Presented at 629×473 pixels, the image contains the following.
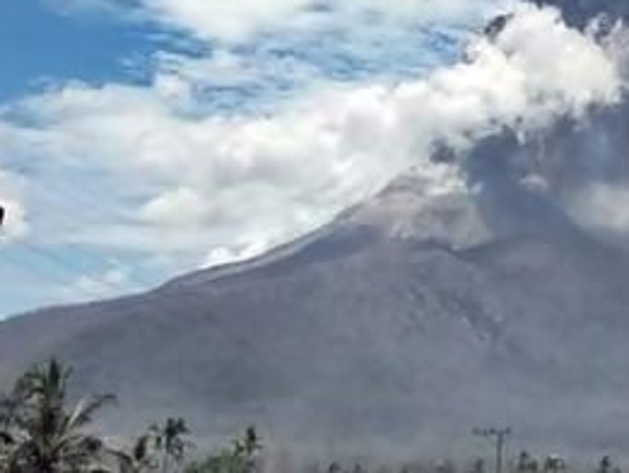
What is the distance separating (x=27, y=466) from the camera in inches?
2145

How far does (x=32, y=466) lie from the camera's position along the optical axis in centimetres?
5445

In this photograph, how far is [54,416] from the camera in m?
54.2

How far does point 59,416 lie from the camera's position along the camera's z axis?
54.5m

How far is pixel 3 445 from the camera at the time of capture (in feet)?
186

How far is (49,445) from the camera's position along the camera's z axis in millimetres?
54303
